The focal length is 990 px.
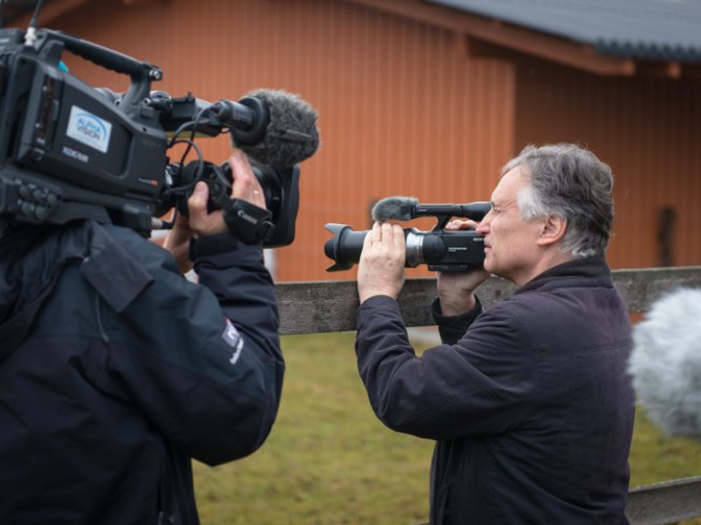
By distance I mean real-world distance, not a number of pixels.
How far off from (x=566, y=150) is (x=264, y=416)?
39.6 inches

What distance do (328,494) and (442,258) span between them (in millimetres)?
3057

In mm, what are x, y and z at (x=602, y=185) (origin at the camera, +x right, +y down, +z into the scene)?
(585, -179, 2309)

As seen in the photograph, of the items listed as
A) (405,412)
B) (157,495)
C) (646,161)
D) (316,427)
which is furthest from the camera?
(646,161)

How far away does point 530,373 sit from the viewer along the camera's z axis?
215 cm

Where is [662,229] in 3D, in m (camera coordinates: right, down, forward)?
(3.22, -0.34, 10.27)

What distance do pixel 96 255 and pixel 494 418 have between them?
3.09 feet

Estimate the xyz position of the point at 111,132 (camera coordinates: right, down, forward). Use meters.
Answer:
(-0.42, -0.23, 1.75)

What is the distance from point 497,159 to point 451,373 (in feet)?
24.4

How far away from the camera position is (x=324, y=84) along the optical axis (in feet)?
36.0

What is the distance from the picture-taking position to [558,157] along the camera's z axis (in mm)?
2300

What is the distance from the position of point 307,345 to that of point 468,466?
7709 millimetres

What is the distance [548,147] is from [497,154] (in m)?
7.11

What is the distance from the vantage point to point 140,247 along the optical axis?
1742 millimetres

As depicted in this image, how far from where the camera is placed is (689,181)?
34.3 ft

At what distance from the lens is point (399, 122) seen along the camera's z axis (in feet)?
33.6

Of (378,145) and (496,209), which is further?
(378,145)

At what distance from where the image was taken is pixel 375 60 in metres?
10.4

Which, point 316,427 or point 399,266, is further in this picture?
point 316,427

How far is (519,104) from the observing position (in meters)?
9.22

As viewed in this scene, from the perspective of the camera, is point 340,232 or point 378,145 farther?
point 378,145

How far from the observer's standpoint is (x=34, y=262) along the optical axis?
67.1 inches

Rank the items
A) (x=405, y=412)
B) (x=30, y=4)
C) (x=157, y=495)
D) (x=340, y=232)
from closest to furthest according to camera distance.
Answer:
(x=157, y=495)
(x=405, y=412)
(x=340, y=232)
(x=30, y=4)
